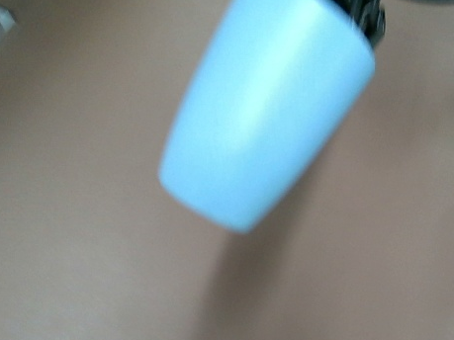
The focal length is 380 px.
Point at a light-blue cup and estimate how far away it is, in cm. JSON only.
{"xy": [287, 63], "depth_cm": 19.9}
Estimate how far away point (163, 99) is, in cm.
59.9
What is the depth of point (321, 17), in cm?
19.4
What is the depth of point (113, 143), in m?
0.554
